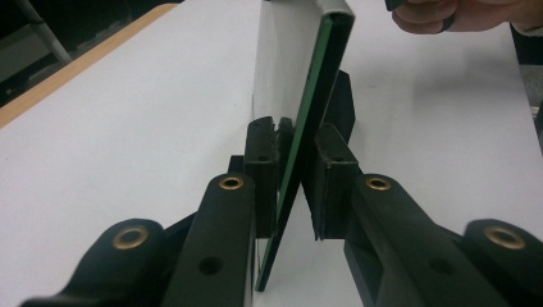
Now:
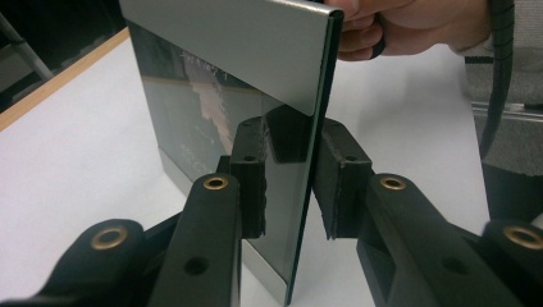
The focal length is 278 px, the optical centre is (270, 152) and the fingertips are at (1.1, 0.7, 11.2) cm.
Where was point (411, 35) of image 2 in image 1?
[484, 10]
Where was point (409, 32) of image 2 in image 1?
[481, 7]
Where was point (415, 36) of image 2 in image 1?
[487, 12]
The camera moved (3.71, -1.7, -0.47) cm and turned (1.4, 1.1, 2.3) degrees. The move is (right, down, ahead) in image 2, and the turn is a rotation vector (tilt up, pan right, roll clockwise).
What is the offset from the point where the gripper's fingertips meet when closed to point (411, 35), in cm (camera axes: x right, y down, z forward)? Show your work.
Match in image 1: (484, 10)
Lens distortion: small
Corrected for the turn = (484, 10) rotated by (-1.4, -1.1, -2.3) degrees = (468, 12)
Disparity in x = 468 - 411 = 57 px
Pixels from centre = 468 - 270 = 198 px
Depth = (focal length * move right - pixels from centre * move ahead) / disparity = (278 * 3.71 - 198 * (-0.47)) / 57 = (1031.38 - (-93.06)) / 57 = 1124.44 / 57 = 19.7 cm
Right of the camera ~ 10.2 cm
Down from the camera ~ -8.4 cm
From the fingertips = (right, down, depth) - fingertips = (10.2, -8.4, 19.7) - (1.1, 0.7, 11.2) = (9.1, -9.1, 8.5) cm
Between the fingers? no
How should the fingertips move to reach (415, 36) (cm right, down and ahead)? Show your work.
Match in image 1: (487, 12)
Lens distortion: small
Corrected for the turn = (487, 12) rotated by (-1.4, -1.1, -2.3) degrees = (471, 14)
Disparity in x = 471 - 415 = 56 px
Pixels from centre = 471 - 270 = 201 px
Depth = (focal length * move right - pixels from centre * move ahead) / disparity = (278 * 3.71 - 201 * (-0.47)) / 56 = (1031.38 - (-94.47)) / 56 = 1125.85 / 56 = 20.1 cm
Right of the camera ~ 10.7 cm
Down from the camera ~ -8.5 cm
From the fingertips = (right, down, depth) - fingertips = (10.7, -8.5, 20.1) - (1.1, 0.7, 11.2) = (9.6, -9.2, 8.9) cm
Between the fingers? no
